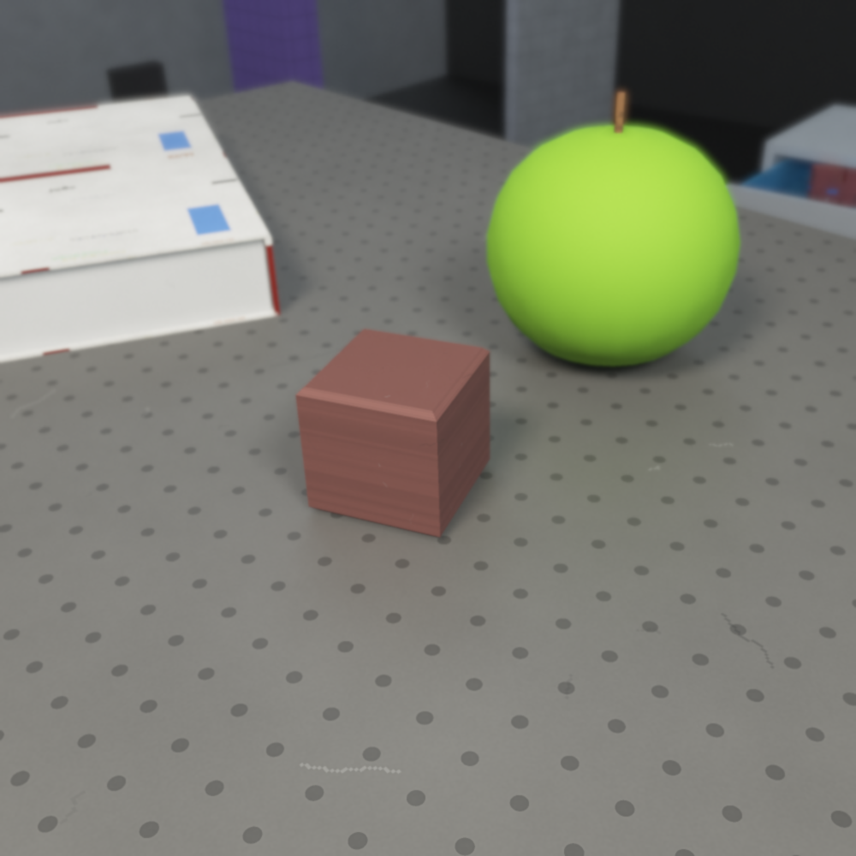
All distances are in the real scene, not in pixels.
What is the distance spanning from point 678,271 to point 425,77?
4.242 meters

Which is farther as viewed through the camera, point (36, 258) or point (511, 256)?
point (36, 258)

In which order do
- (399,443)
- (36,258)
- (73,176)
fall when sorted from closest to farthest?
(399,443) < (36,258) < (73,176)

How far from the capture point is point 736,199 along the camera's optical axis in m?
1.611

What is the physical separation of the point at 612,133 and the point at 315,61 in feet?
6.812

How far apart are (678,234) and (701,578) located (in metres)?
0.088

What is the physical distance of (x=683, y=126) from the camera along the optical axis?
3525 millimetres

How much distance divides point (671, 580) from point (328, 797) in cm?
8.4

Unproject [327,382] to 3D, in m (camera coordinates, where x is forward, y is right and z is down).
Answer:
(0.214, -0.022, -0.010)

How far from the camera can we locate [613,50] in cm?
331.0

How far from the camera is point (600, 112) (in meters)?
3.389

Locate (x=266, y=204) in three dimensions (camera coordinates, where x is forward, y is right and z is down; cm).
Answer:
(41.2, -6.7, -9.3)

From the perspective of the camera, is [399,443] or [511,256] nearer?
[399,443]

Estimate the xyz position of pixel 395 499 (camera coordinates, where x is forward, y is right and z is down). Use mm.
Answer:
(217, -7, 16)

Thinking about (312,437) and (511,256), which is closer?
(312,437)

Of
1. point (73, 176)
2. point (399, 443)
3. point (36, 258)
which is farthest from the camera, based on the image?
point (73, 176)

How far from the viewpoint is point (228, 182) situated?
0.350 metres

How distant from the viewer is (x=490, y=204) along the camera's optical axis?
0.403 metres

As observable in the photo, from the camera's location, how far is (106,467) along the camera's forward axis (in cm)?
24.8

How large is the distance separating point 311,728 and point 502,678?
0.036 meters

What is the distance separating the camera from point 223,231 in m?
0.309

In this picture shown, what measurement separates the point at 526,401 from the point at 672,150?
0.075 metres

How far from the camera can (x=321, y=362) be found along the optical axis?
292 millimetres
